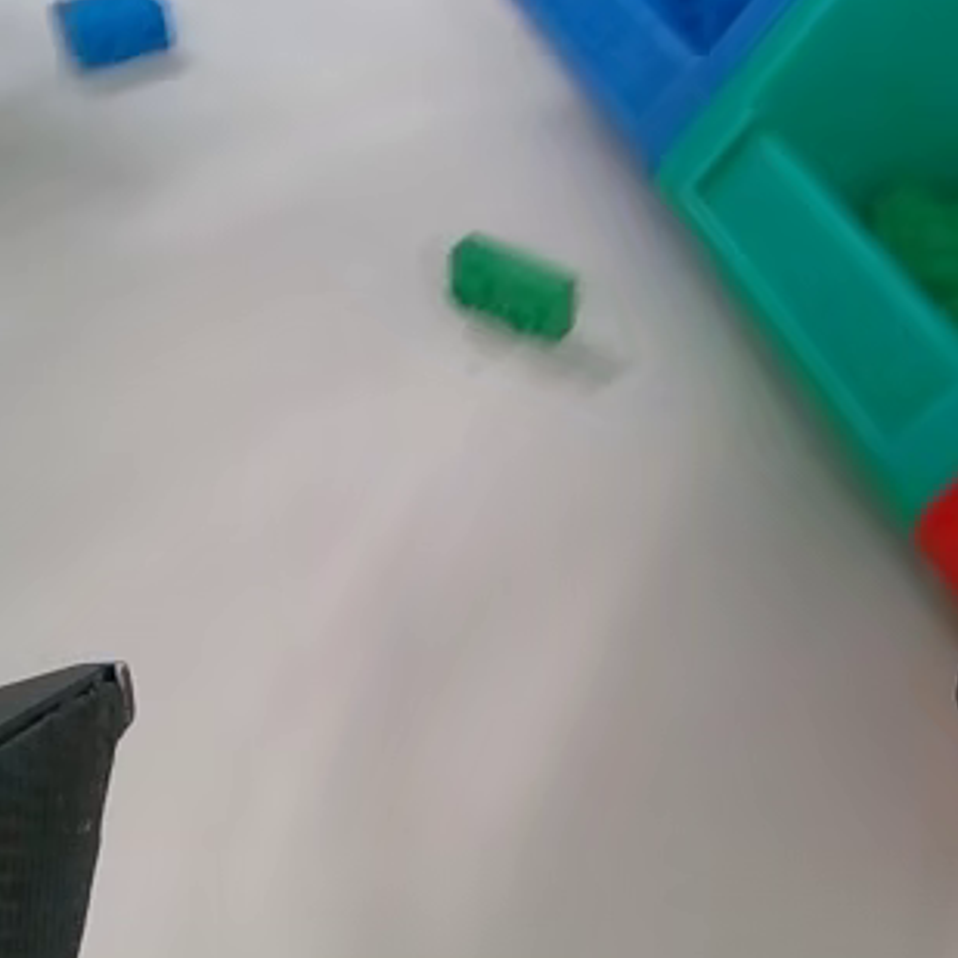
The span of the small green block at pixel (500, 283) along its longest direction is 0.034m.
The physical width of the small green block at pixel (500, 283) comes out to 0.017m.
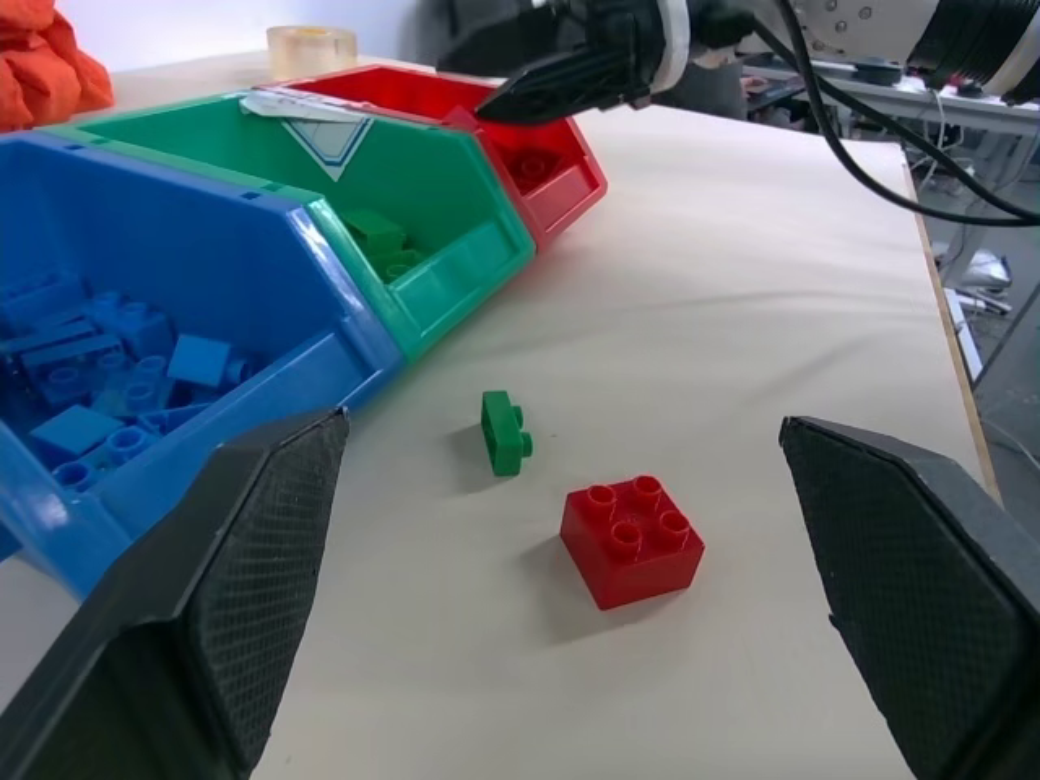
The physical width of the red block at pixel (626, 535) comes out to 0.037m.
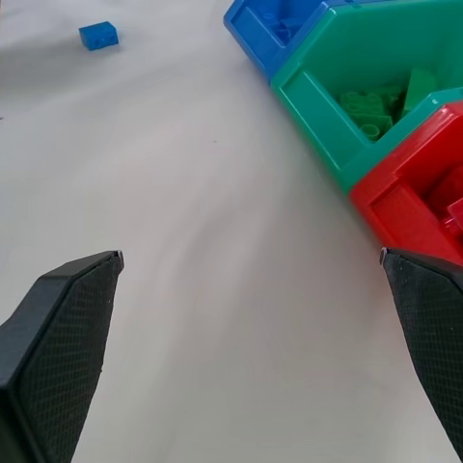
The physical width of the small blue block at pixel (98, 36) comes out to 0.023m.
